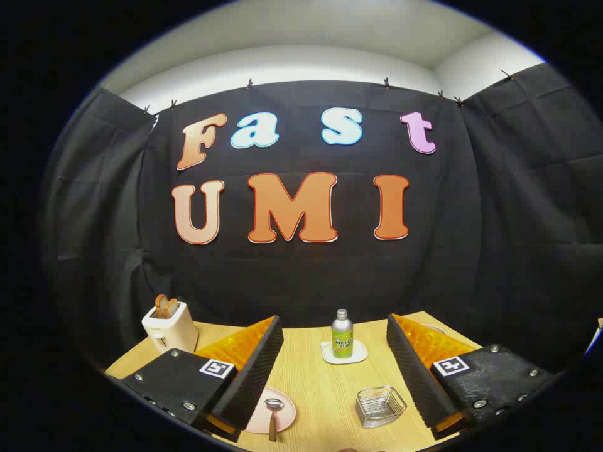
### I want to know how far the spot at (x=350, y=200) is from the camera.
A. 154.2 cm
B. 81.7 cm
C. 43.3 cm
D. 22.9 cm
B.

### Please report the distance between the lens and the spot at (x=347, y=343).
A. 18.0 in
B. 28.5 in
A.

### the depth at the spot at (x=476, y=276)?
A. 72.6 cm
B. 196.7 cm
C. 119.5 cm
A.

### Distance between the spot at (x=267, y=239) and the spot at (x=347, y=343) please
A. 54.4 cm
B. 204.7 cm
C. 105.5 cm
A.

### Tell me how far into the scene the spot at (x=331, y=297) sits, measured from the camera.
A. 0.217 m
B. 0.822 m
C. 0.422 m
B.

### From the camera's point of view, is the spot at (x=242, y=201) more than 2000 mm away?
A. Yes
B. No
B.

